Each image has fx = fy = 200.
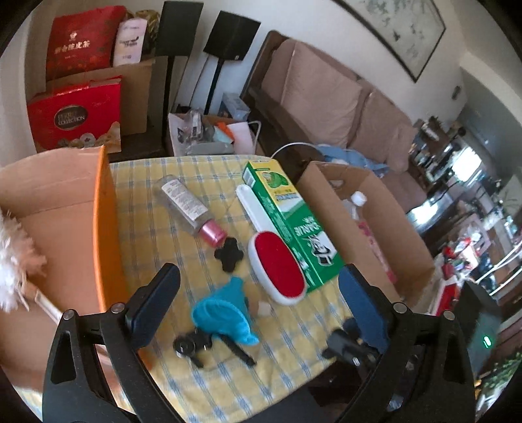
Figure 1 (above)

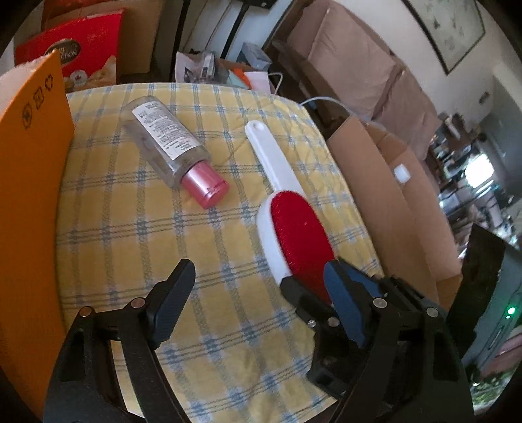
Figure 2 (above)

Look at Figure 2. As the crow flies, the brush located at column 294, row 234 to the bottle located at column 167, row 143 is 0.119 meters.
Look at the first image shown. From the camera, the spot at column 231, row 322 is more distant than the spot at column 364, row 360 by 0.065 meters.
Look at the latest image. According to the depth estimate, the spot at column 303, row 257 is 0.146 meters from the camera.
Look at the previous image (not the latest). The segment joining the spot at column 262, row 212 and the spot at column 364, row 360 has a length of 0.242 meters.
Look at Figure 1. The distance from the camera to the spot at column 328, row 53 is 0.918 meters.
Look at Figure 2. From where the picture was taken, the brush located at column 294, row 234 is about 0.151 meters away.
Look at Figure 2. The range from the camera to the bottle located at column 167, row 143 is 0.133 meters.
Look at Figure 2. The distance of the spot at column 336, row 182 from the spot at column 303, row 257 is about 0.144 meters.
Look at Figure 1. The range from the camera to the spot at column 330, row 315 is 0.251 meters.
